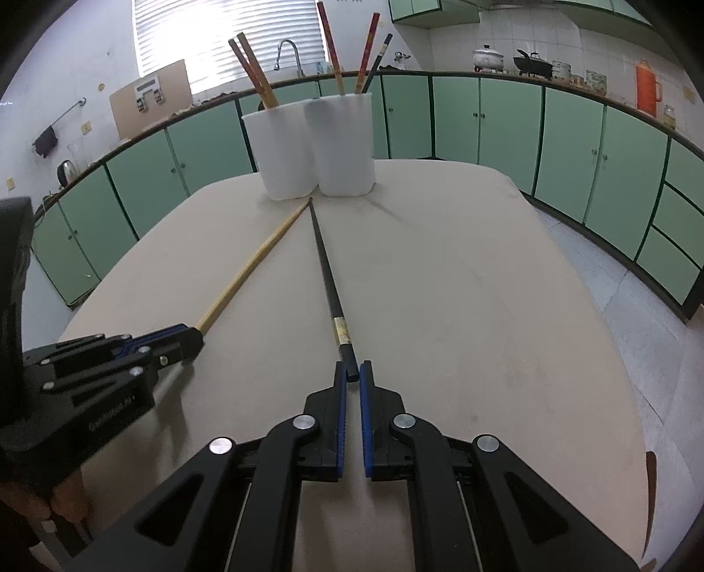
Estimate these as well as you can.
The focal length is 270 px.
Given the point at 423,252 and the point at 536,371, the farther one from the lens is the point at 423,252.
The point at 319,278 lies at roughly 19.6 cm from the camera.
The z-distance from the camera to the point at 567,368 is 11.2 cm.
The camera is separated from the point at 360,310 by 16.8 cm.
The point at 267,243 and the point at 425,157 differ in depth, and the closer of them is the point at 267,243.
